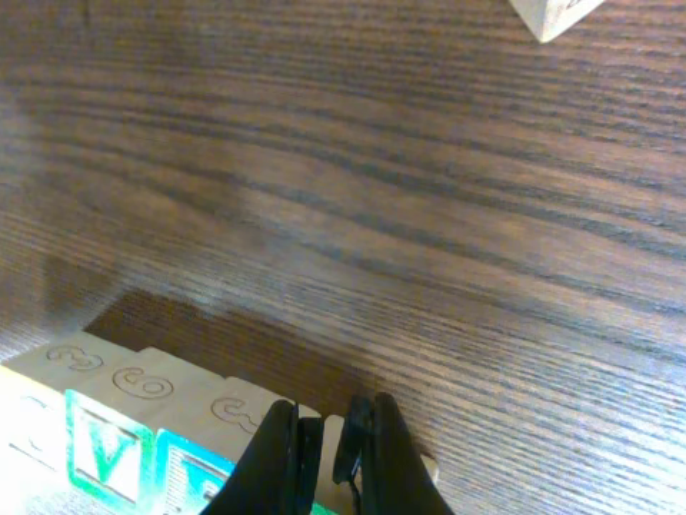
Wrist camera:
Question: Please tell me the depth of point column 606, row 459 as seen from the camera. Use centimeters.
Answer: Approx. 10.4 cm.

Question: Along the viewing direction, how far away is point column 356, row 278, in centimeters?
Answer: Approx. 11.6 cm.

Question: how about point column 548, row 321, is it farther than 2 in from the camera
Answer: Yes.

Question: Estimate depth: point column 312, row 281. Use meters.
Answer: Approx. 0.120 m.

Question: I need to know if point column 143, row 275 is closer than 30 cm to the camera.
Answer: Yes.

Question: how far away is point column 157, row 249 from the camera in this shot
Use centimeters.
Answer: Approx. 13.6 cm.

